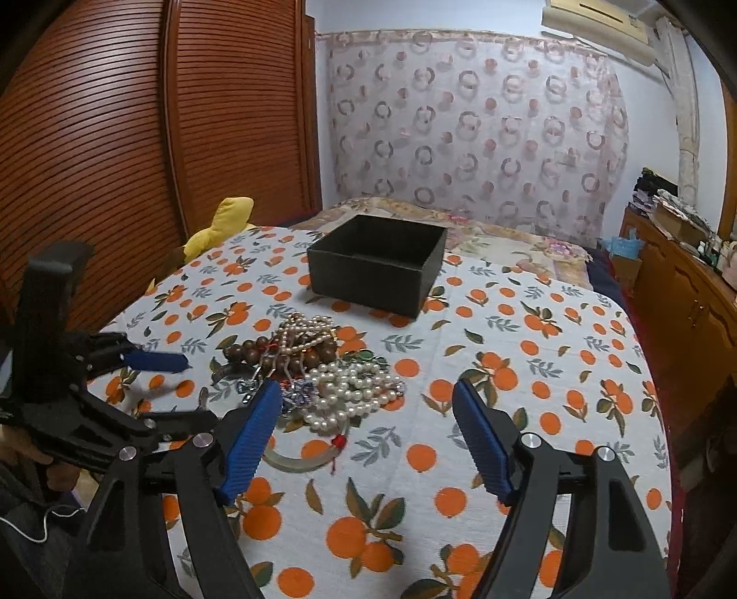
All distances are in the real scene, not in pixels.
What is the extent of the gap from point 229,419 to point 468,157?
216.4cm

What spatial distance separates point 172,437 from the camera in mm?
124

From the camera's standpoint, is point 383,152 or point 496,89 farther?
point 383,152

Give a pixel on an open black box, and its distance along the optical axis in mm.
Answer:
[378,267], 270 mm

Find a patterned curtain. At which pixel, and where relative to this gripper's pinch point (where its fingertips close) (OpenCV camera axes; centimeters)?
(461,115), offset (66.7, -141.8, 145.8)

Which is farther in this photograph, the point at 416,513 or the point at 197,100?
the point at 197,100

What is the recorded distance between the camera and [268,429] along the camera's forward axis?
95 mm

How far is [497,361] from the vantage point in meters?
0.237

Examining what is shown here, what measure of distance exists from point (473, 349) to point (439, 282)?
0.119 m

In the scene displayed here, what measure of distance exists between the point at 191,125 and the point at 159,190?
0.798ft

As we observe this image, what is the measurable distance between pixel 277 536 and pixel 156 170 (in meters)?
0.994

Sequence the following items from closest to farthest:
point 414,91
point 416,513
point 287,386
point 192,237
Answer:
point 416,513, point 287,386, point 192,237, point 414,91

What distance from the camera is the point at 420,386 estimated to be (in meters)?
0.221

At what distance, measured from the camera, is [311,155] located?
133.6cm

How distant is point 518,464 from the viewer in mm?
66

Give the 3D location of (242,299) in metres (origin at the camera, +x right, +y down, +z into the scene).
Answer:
(-0.155, -0.014, 0.328)

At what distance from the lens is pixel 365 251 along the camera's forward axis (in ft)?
1.321

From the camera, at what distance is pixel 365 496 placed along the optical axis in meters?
0.151

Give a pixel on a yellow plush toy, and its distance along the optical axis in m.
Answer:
(226, 221), 0.629 m

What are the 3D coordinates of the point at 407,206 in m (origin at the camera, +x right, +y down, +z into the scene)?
(0.222, -0.569, 1.465)
